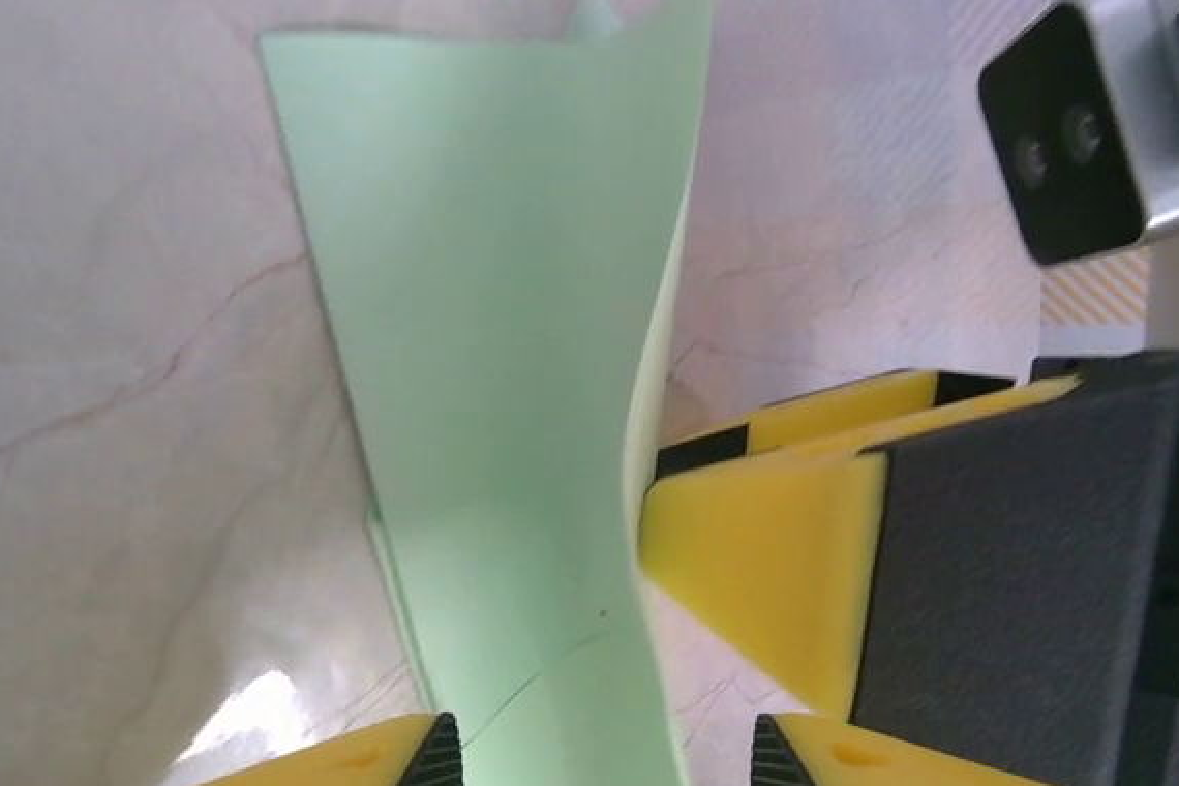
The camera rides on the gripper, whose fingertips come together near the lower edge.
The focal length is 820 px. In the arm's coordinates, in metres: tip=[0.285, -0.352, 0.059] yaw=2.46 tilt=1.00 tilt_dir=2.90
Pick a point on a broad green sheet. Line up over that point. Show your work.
Broad green sheet: pixel (493, 191)
Spot straight below the gripper: (380, 682)
Error right in the image ≈ 0.022 m
Error up in the image ≈ 0.072 m
Image right, in the arm's axes = (cos(yaw), sin(yaw)) = (cos(2.46), sin(2.46)) = (-0.777, 0.630)
Image up, in the arm's axes = (-sin(yaw), cos(yaw)) = (-0.630, -0.777)
Move = error right * image right + error up * image up = 0.022 * (-0.777, 0.630) + 0.072 * (-0.630, -0.777) = (-0.062, -0.042) m
New position = tip + move = (0.285, -0.352) + (-0.062, -0.042) = (0.223, -0.394) m
Length of the move = sqrt((-0.062)^2 + (-0.042)^2) = 0.075 m
Already lined up (within 0.02 m)? 0.075 >= 0.02, so no
